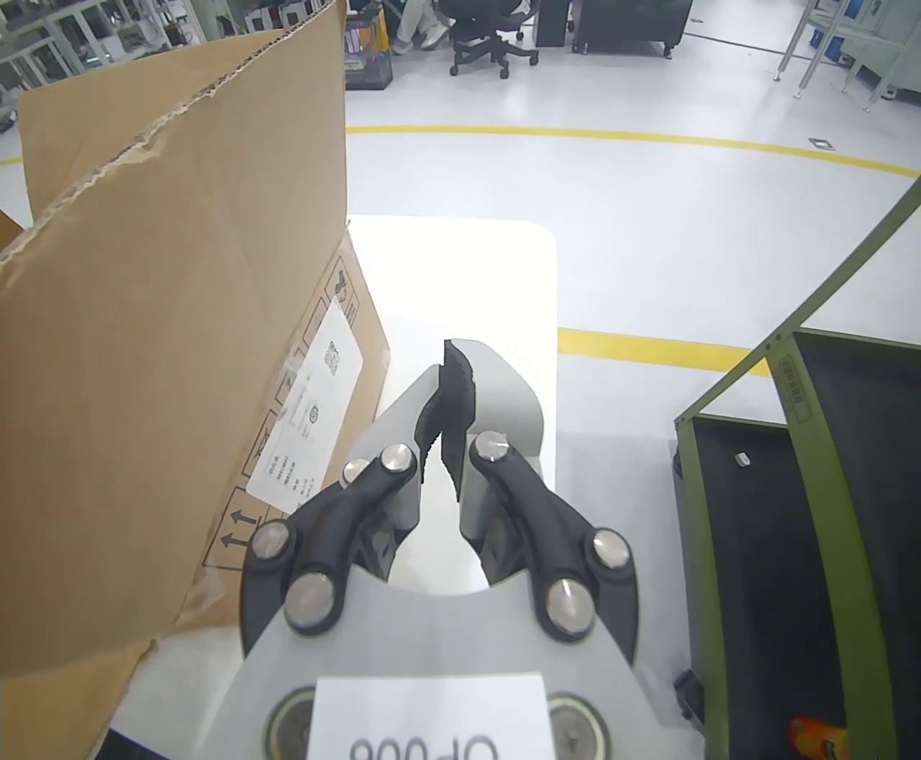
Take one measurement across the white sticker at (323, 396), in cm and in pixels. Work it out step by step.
Physical size ~ 12.8 cm
Edges: (274, 506), (352, 335)
Size in the image = sqrt((352 - 274)**2 + (506 - 335)**2) = 188 px
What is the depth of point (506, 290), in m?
0.406
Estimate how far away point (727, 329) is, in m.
1.086
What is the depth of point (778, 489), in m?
0.722
